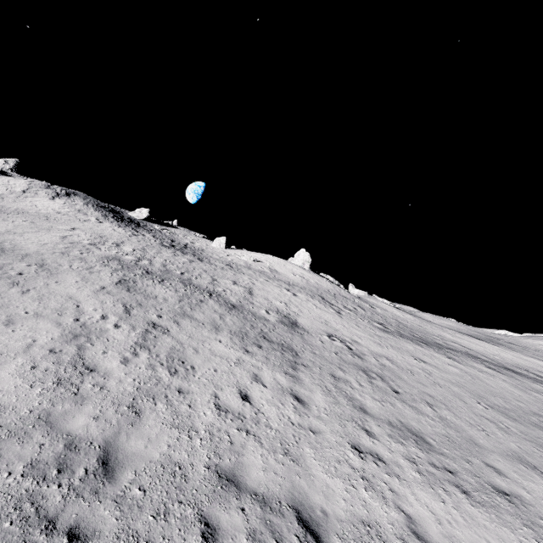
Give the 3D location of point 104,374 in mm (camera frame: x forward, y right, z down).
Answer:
(7961, -4889, 3023)

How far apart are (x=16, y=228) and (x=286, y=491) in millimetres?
25770

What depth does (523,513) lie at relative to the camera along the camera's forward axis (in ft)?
23.3

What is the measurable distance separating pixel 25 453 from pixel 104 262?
16.3 metres

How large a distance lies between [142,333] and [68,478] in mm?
6480

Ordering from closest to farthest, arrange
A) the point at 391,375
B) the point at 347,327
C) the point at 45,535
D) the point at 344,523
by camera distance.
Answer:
1. the point at 45,535
2. the point at 344,523
3. the point at 391,375
4. the point at 347,327

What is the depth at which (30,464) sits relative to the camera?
4.88m

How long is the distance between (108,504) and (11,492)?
148cm

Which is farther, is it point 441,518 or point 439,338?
point 439,338

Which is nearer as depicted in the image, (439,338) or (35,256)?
(35,256)

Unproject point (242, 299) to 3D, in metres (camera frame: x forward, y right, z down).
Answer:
(20.23, -2.18, 2.06)

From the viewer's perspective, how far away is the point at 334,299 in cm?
3200

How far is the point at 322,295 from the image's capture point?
31578 millimetres

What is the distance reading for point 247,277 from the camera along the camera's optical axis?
28.9 metres

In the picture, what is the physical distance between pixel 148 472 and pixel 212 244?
1830 inches

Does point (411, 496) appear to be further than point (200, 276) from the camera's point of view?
No

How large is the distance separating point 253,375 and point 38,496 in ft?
21.6

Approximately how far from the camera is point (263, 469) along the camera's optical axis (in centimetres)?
627

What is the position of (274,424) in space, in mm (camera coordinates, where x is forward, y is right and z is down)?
(7883, 86, 4446)

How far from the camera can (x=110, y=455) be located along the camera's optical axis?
219 inches

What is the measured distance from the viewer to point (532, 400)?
16.1 m

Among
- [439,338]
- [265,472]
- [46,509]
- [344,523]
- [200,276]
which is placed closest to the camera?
[46,509]

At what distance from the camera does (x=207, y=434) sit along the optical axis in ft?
22.4
